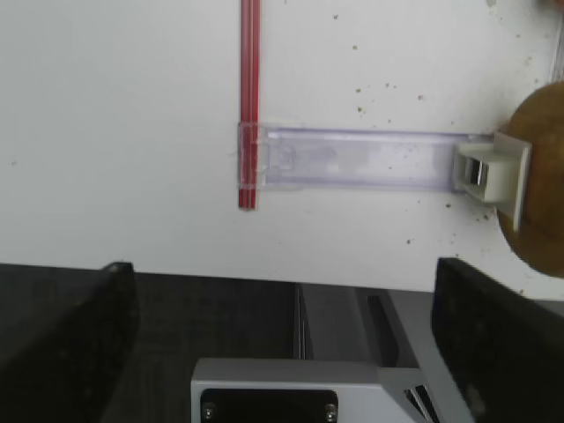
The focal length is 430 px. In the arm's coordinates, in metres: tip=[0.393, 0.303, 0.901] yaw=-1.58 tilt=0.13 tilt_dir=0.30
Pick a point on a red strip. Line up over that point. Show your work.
Red strip: at (248, 180)
Where the gripper would land: (292, 181)
Error right in the image ≈ -0.026 m
Error up in the image ≈ 0.001 m
Image right, in the arm's axes = (cos(yaw), sin(yaw)) = (cos(-1.58), sin(-1.58)) = (-0.009, -1.000)
Image up, in the arm's axes = (-sin(yaw), cos(yaw)) = (1.000, -0.009)
Move = error right × image right + error up × image up = -0.026 × (-0.009, -1.000) + 0.001 × (1.000, -0.009) = (0.001, 0.026) m
Goal = tip + move = (0.393, 0.303) + (0.001, 0.026) = (0.394, 0.329) m
Distance to move = √(0.001² + 0.026²) = 0.026 m
Already lined up (within 0.02 m)? 0.026 ≥ 0.02, so no
